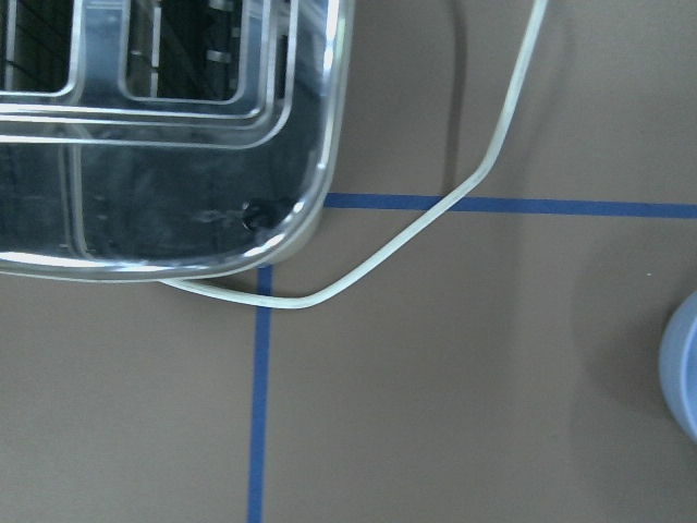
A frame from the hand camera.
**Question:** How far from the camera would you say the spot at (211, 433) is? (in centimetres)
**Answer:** 34.9

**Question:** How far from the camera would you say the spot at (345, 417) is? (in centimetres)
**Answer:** 35.4

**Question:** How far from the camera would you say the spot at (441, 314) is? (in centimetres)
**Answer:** 35.7

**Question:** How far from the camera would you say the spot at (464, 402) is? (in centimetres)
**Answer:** 36.0

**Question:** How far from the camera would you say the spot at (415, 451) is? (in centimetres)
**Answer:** 35.8

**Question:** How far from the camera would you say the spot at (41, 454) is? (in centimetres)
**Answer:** 34.2

